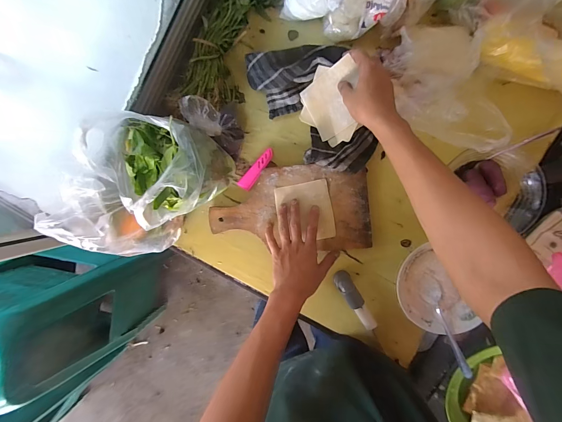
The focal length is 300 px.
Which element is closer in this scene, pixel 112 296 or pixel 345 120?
pixel 345 120

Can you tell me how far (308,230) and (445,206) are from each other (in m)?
0.246

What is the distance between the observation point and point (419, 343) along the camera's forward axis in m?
0.581

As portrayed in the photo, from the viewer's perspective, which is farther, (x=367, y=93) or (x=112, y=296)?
(x=112, y=296)

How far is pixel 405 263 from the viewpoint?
51.1 cm

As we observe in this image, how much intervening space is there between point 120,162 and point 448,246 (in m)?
0.485

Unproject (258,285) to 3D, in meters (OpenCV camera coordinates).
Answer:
(-0.045, 0.148, 0.591)

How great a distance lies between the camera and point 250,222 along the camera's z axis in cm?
56.6

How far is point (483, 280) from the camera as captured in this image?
294 millimetres

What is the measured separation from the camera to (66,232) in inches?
16.43

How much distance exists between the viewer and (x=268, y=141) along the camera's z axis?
0.567 meters

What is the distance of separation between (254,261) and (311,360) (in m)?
0.209

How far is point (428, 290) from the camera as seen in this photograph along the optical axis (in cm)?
53.1

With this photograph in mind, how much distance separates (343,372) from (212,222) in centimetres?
34.5

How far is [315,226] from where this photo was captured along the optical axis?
529 mm

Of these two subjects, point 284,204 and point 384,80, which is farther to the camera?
point 284,204

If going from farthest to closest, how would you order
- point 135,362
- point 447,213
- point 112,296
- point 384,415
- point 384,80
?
point 135,362 → point 112,296 → point 384,80 → point 384,415 → point 447,213

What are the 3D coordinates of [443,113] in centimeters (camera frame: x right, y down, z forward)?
(26.8, -16.0, 48.6)

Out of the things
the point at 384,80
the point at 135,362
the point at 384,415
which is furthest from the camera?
the point at 135,362

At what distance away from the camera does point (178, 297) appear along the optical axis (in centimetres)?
147.2

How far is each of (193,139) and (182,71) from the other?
178mm

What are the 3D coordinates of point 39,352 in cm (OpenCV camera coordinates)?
(-63.3, 37.0, 77.5)

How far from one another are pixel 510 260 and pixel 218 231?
449mm
